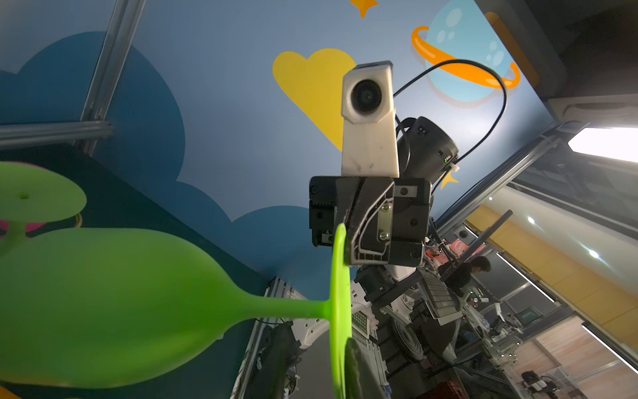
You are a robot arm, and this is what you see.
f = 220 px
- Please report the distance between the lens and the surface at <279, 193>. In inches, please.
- 29.2 inches
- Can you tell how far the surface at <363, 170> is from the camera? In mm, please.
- 182 millimetres
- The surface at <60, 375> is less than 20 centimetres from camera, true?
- yes
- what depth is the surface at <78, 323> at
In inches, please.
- 3.9 inches
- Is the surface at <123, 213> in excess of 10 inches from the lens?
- yes
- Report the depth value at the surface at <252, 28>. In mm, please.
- 565 millimetres
